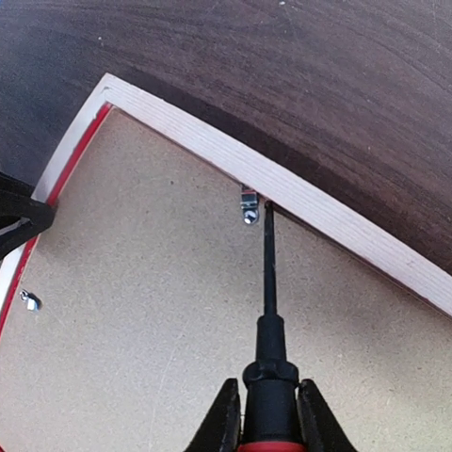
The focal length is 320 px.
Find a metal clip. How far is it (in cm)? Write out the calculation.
Location: (250, 198)
Edges: (249, 187), (251, 224)
Apparent size = sqrt((251 - 249)**2 + (224 - 187)**2) = 37 px
Actual size ~ 1.8 cm
Distance from the camera = focal length * actual size / apparent size = 320 * 1.8 / 37 = 15.6 cm
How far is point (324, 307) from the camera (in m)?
0.147
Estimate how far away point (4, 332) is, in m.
0.175
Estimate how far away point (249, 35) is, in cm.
18.1
